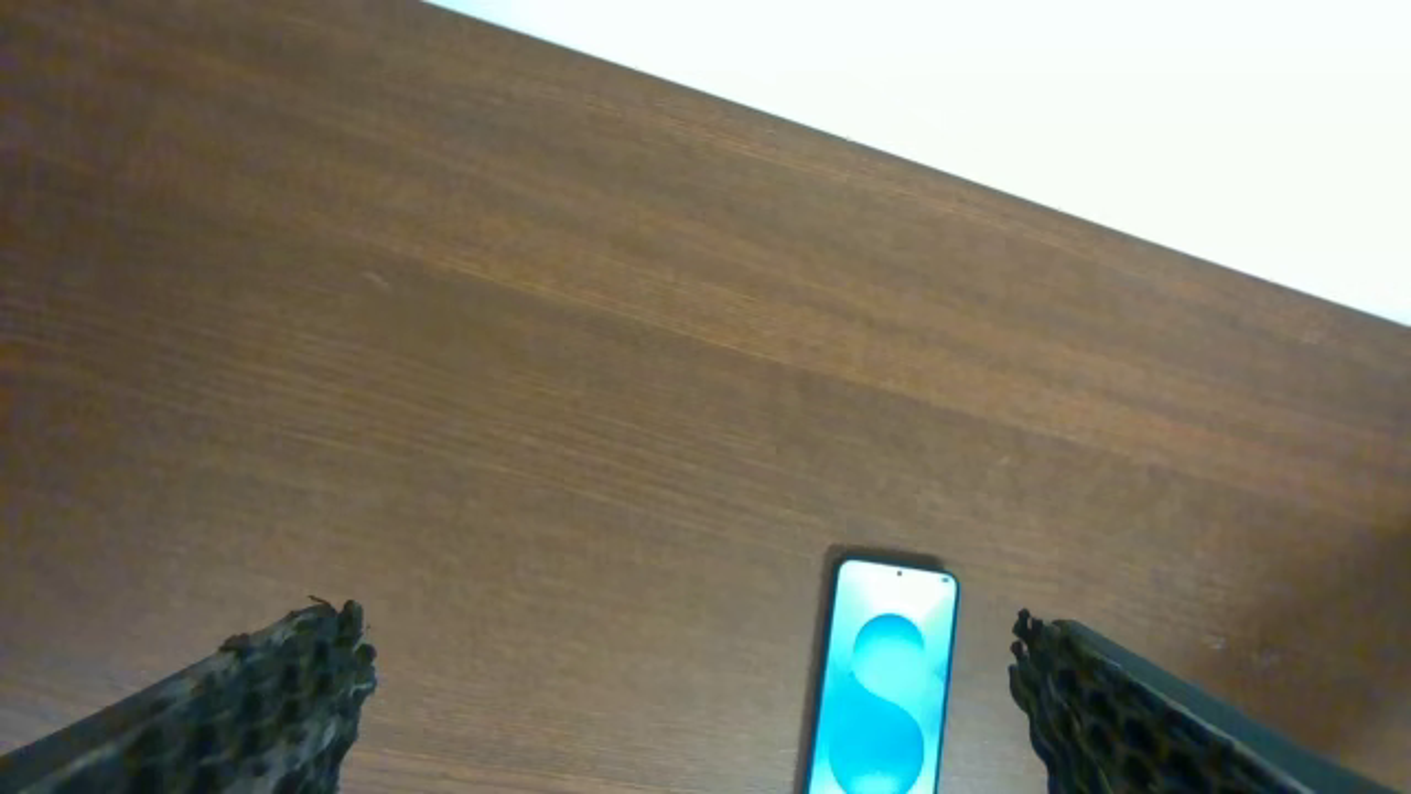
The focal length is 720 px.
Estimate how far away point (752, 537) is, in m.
0.409
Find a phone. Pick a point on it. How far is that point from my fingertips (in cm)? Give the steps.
Where the fingertips would meet: pixel (700, 652), depth: about 9.5 cm
Phone: pixel (894, 605), depth: about 41.1 cm
Ahead = object depth - fingertip depth = 41.1 - 9.5 = 31.6 cm
Right of the fingertips: about 10.8 cm
Down from the fingertips: about 8.5 cm
Straight-line distance = sqrt(ahead^2 + right^2 + down^2) = sqrt(31.6^2 + 10.8^2 + 8.5^2) = 34.5 cm
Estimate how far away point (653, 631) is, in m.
0.391
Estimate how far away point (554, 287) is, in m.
0.406
